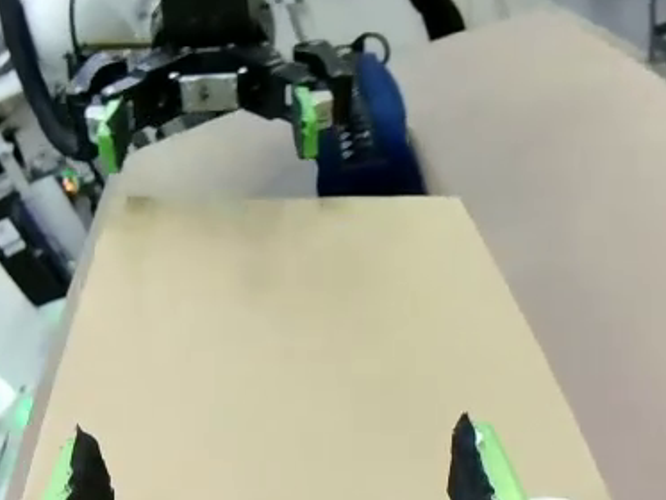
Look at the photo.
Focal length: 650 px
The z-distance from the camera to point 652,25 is 229.8cm.
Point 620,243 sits 40.6cm from the camera.
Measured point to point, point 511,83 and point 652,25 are 212.8cm apart.
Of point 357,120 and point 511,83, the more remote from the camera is point 511,83.
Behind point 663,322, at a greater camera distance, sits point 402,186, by 12.2cm.
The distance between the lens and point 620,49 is 257.1cm.
